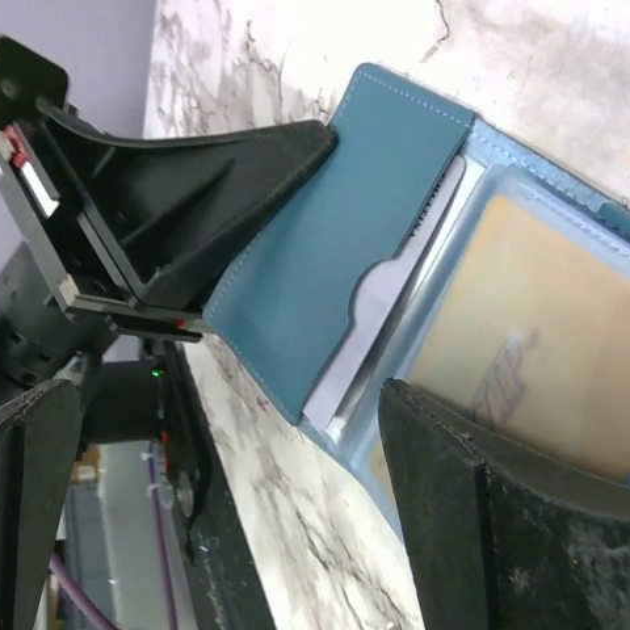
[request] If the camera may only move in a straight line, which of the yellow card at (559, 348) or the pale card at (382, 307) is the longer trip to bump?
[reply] The pale card
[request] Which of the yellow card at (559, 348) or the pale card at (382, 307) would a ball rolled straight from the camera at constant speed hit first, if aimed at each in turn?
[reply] The yellow card
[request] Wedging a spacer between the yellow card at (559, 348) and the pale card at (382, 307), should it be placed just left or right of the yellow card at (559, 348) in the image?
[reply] Left
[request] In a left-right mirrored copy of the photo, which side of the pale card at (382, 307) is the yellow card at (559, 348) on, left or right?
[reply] Left
